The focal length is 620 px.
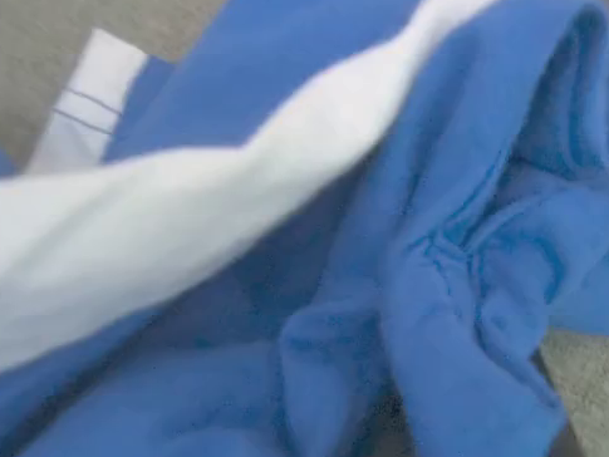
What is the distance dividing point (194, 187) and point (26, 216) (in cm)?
1.8

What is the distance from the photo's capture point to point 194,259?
0.087 m

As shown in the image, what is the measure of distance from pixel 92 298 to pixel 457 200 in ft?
0.163

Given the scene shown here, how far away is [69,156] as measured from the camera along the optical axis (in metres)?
0.144

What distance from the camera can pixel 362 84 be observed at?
8.6cm

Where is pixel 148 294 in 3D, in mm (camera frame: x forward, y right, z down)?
(89, -20, 9)

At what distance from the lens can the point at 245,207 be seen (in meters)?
0.084

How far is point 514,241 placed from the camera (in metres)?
0.090

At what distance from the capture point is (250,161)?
0.082 m

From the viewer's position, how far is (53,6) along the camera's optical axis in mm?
168

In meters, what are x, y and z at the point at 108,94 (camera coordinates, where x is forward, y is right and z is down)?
(0.147, -0.041, -0.028)

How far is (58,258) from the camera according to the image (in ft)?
0.264

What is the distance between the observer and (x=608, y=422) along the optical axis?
9.8cm

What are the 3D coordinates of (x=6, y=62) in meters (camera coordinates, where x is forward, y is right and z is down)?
(0.166, -0.068, -0.039)
